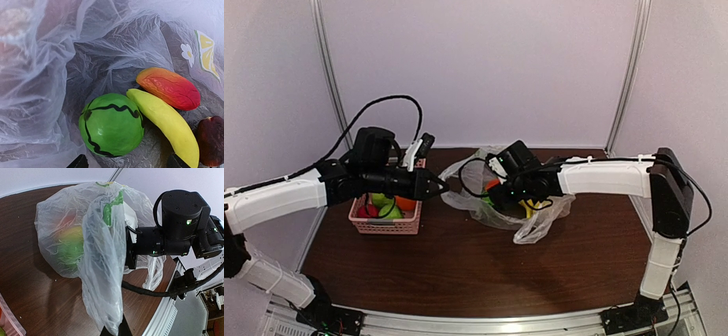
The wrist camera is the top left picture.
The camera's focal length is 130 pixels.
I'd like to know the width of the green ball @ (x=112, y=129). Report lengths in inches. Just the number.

2.8

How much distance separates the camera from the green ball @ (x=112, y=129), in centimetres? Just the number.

12.4

